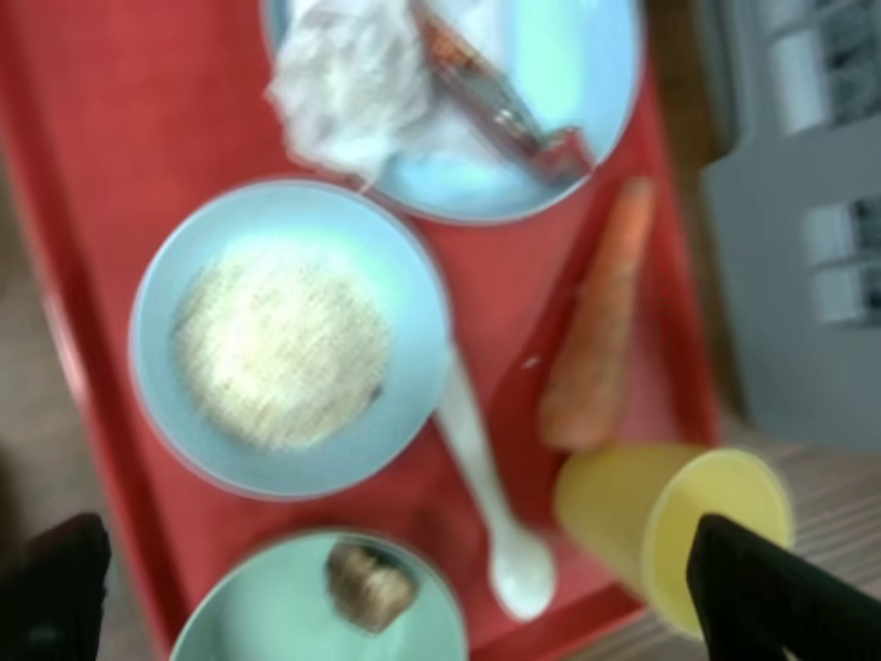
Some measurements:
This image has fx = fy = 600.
If the camera pans left, does the red tray at (123, 79) leave the frame later or earlier than whatever is at the centre right now?

later

Which border of the frame, left or right, lies furthest from the yellow cup?

left

On which side should I place a label so it sits over the yellow cup, left or right?

right

